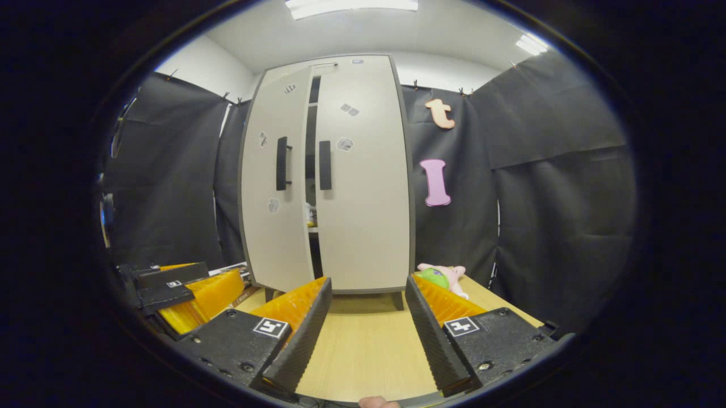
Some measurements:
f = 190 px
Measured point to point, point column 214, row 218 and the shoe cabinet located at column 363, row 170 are 810 millimeters apart.
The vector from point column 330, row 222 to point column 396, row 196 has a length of 185 millimeters.
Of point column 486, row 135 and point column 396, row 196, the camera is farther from point column 486, row 135.
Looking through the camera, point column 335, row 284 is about 459 millimeters away.
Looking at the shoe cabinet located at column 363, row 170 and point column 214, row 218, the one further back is point column 214, row 218.
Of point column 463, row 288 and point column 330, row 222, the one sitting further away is point column 463, row 288.
